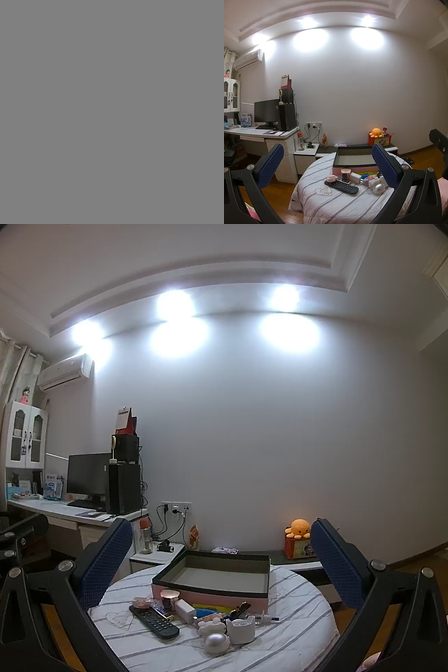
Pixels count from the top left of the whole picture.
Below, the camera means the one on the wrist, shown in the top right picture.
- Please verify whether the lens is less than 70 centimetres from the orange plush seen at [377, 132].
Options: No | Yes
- No
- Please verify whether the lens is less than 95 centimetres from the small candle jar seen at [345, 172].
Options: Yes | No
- Yes
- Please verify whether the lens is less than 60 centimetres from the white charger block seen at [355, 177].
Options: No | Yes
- Yes
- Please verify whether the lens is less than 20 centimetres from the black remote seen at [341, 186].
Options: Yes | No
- No
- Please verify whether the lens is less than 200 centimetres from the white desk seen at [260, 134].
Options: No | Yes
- Yes
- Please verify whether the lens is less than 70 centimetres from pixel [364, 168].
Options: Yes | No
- Yes
